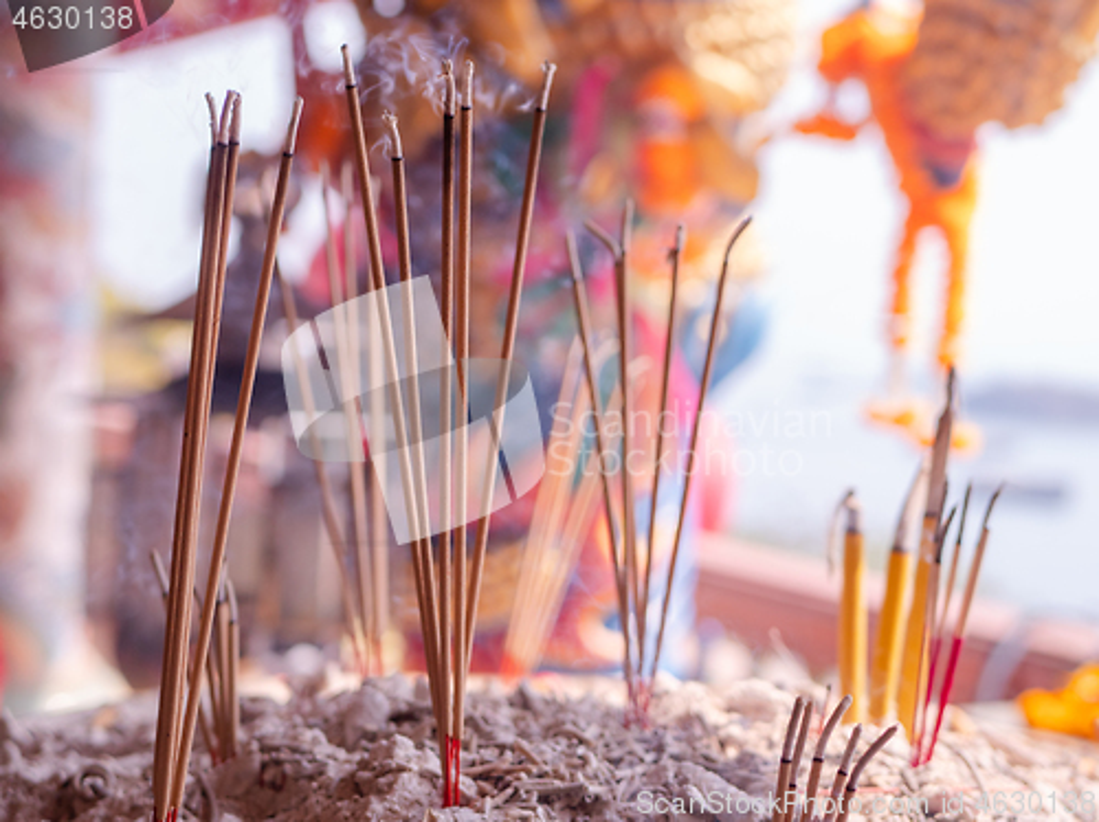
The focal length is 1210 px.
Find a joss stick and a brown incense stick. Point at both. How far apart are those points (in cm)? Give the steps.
Joss stick: at (445, 423), depth ≈ 40.3 cm
Brown incense stick: at (238, 442), depth ≈ 38.0 cm
Difference in the image plane ≈ 6.3 cm
Depth difference = 40.3 − 38.0 = 2.3 cm
Distance = √(difference in the image plane² + depth difference²) = √(6.3² + 2.3²) = 6.7 cm
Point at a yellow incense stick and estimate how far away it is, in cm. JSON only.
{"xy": [895, 607], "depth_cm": 48.8}
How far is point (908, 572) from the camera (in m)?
0.491
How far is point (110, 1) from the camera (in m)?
0.510
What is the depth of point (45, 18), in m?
0.511
